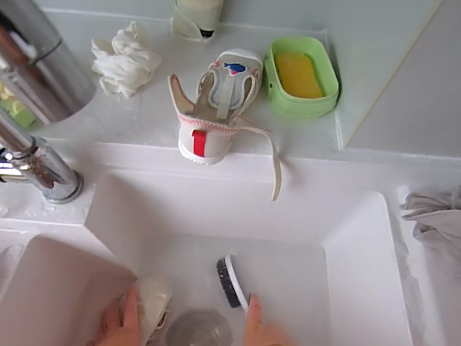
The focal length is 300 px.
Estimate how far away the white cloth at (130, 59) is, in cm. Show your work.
Endpoints: (93, 38), (130, 96)
Actual size ≈ 9.0 cm
Size in the image = sqrt((130 - 93)^2 + (96 - 38)^2) = 69 px
Distance from the camera = focal length * actual size / size in the image = 300 * 9.0 / 69 = 39.1 cm
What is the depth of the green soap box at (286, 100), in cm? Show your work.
Endpoints: (301, 36), (301, 118)
Actual size ≈ 11.2 cm
Size in the image = 118 - 36 = 82 px
Distance from the camera = focal length * actual size / size in the image = 300 * 11.2 / 82 = 41.0 cm
